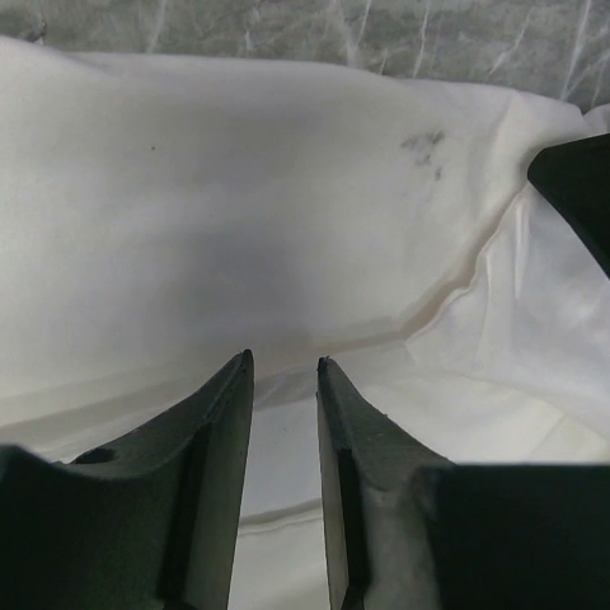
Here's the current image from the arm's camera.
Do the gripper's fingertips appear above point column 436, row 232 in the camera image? no
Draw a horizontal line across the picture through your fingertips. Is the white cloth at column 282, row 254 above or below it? above
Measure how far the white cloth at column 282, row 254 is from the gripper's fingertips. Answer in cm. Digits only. 4.0
